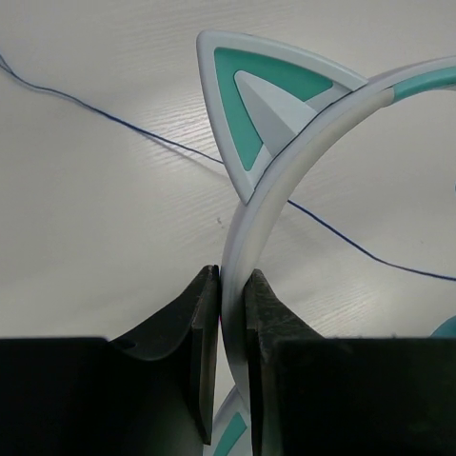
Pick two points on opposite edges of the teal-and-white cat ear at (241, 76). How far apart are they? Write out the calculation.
Physical size ≈ 4.0 cm
Edges: (199, 34), (298, 133)
Apparent size = √((298 - 199)² + (133 - 34)²) = 140 px
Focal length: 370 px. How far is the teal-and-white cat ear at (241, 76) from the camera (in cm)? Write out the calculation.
Depth = focal length × physical size / apparent size = 370 × 4.0 / 140 = 10.6 cm
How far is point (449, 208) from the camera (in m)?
0.398
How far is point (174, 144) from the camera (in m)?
0.333
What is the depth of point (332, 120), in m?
0.111
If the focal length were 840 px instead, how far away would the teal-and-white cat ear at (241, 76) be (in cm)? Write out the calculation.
Depth = focal length × physical size / apparent size = 840 × 4.0 / 140 = 24.0 cm
